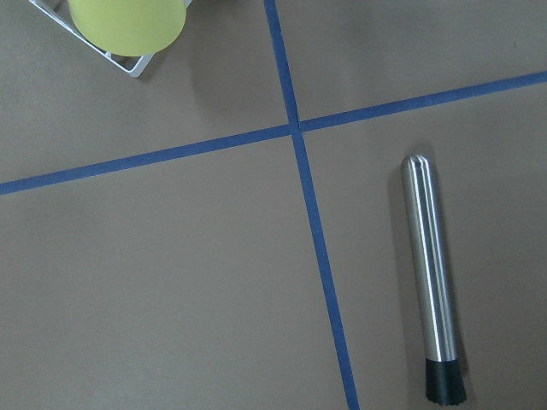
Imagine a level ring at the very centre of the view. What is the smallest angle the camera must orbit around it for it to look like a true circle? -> 0°.
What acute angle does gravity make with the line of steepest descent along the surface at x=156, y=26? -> 26°.
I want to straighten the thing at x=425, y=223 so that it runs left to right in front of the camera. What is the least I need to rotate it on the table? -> 83°.
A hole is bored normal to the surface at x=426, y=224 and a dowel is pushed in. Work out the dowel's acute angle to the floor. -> 86°.
